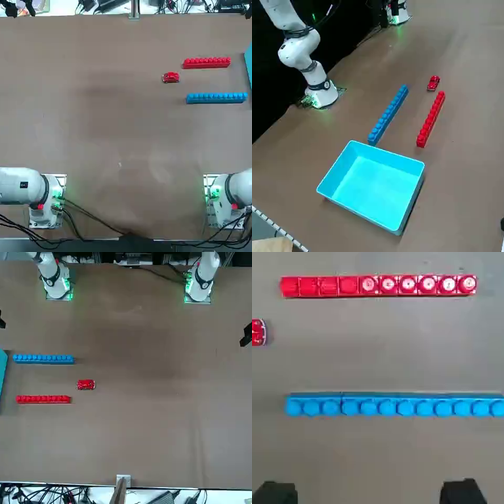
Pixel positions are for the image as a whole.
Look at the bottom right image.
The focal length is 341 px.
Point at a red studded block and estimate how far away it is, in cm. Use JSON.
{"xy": [379, 285], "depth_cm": 52.8}
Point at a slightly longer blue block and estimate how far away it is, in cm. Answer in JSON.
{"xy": [397, 407], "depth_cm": 57.1}
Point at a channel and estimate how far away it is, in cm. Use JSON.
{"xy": [389, 342], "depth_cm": 59.6}
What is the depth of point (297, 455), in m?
0.644
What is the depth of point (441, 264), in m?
0.566
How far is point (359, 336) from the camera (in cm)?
59.4
